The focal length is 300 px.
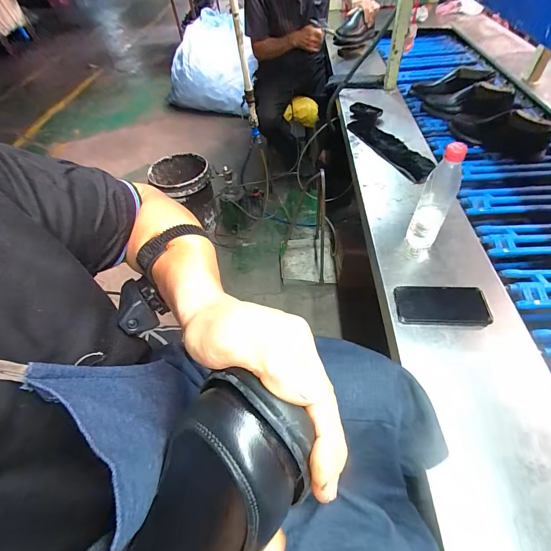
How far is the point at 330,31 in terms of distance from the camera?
154.1 centimetres

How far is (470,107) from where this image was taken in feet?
3.581

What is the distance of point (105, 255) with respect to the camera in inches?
12.01

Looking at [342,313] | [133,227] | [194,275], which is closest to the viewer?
[194,275]

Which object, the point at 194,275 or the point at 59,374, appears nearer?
the point at 59,374

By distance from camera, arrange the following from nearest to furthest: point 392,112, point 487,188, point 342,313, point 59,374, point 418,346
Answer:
point 59,374, point 418,346, point 487,188, point 392,112, point 342,313

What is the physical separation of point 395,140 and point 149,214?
91.2 cm

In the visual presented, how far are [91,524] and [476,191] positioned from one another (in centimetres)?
105.0

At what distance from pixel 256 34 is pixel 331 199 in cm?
152.6

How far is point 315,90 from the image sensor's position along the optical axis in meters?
1.750

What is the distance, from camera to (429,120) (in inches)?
44.19

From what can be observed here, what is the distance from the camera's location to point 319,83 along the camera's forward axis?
1704mm

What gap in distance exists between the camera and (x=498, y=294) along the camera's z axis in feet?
1.858

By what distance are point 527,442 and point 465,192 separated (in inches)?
26.62

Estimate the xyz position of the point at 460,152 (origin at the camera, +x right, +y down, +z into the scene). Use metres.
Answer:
(0.321, -0.213, 0.515)

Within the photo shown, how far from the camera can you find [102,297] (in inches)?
10.75

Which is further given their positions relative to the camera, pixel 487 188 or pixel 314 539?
pixel 487 188

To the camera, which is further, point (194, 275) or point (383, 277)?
point (383, 277)

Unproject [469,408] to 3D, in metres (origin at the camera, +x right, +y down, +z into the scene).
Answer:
(0.309, 0.211, 0.473)

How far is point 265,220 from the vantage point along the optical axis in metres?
2.062

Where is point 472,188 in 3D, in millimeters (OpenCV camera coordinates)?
(589, -260, 887)

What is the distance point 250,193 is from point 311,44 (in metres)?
0.852

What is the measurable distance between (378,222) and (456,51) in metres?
1.547
